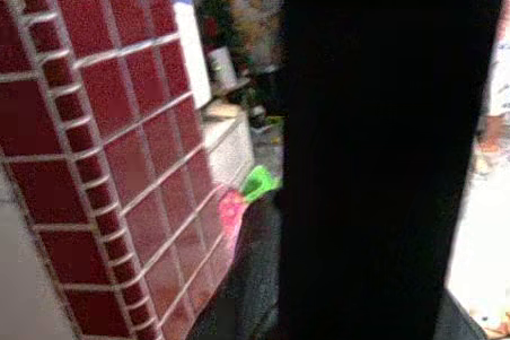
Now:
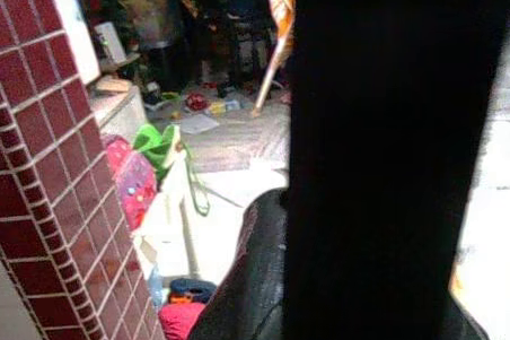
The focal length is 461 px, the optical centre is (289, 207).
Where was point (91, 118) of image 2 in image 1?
[212, 191]
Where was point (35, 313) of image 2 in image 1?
out of view
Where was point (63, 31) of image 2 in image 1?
[190, 90]
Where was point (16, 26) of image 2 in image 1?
[137, 95]
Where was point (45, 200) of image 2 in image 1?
[152, 313]
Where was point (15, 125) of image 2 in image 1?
[124, 226]
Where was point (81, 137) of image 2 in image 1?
[199, 218]
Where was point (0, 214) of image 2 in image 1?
[98, 326]
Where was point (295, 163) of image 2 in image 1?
on the gripper
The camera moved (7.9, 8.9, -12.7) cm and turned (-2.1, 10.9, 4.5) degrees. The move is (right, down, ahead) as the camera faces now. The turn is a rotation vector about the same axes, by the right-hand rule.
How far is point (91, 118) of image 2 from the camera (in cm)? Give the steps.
In image 1: (212, 191)
Lens distortion: small
Without the rotation = (212, 191) rotated by (2.1, -10.9, -4.5) degrees = (116, 183)
Parallax in y = 183 - 118 = 65 px
Pixels from centre = 183 - 207 = -24 px
Depth = (focal length * move down - pixels from centre * move ahead) / parallax = (461 * 8.9 - (-24) * (-12.7)) / 65 = (4102.9 - 304.8) / 65 = 3798.1 / 65 = 58.4 cm
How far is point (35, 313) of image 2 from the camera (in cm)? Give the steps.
In image 1: out of view, so can't triangulate
Depth by eye: about 53.2 cm
